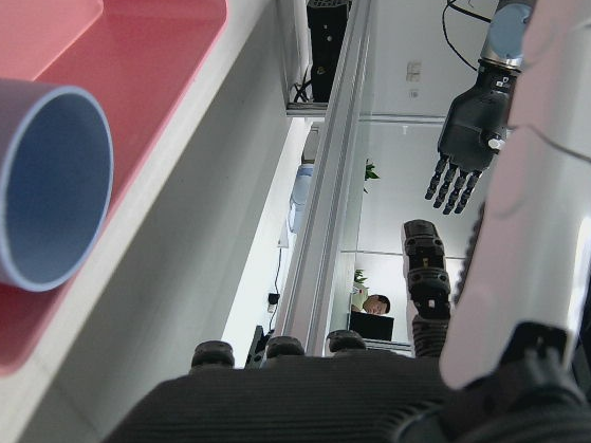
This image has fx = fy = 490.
What's the camera depth reading for the point at (36,66) in inches? Return JSON. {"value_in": 13.3}
Which has the larger distance to the camera, the point at (215,197) or the point at (560,214)? Return JSON. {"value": "point at (215,197)"}
Could you work out the distance between the point at (36,66) and the point at (215,197) in inches? Return JSON. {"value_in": 14.8}
What's the depth of the point at (313,227) in this frame in inches? Return JSON. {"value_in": 18.2}
What is the distance between the camera and the point at (38,38) in inches? Return JSON. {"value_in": 13.3}
Give the depth of the point at (34,105) relative to the camera. Answer in inches. Return JSON. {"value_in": 6.5}
